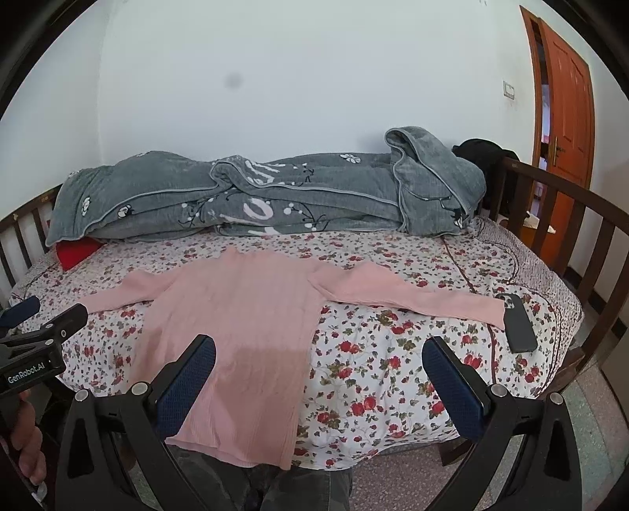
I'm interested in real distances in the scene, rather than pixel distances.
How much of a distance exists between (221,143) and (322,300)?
89.1 cm

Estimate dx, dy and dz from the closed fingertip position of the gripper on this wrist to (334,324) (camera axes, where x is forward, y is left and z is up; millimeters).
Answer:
(272, -24, -58)

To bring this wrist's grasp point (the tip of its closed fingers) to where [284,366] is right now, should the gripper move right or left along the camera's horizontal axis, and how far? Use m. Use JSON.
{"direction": "left", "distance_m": 0.053}

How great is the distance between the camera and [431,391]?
306 millimetres

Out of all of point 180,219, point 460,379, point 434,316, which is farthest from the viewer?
point 180,219

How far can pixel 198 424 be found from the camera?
0.263m

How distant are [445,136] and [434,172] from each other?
1.554 ft

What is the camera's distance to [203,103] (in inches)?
32.06

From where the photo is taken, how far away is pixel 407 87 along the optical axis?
2.643ft

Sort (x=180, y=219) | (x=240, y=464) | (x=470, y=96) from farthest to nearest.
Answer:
1. (x=470, y=96)
2. (x=180, y=219)
3. (x=240, y=464)

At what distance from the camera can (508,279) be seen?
47.0cm

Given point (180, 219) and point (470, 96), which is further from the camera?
point (470, 96)

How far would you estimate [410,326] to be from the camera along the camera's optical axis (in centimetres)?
37.3

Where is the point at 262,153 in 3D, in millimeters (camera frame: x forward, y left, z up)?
(954, 245, 497)

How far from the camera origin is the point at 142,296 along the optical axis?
1.501ft

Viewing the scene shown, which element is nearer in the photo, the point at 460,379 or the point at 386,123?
the point at 460,379

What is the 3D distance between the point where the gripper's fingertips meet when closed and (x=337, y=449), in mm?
253

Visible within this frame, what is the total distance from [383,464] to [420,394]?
1.916ft

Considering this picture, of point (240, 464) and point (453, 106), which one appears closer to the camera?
point (240, 464)

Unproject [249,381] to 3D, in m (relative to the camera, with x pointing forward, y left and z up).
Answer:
(0.322, 0.103, -0.168)

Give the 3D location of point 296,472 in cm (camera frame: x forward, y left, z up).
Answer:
(26.7, 3.4, -30.8)

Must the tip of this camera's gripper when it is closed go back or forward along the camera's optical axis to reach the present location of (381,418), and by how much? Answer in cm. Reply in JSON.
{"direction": "forward", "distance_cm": 15.7}

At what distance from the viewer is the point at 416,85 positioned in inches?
31.36

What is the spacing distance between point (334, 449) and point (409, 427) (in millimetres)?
109

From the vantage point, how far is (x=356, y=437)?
0.269 metres

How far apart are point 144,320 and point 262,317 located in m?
0.266

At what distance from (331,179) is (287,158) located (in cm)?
32.1
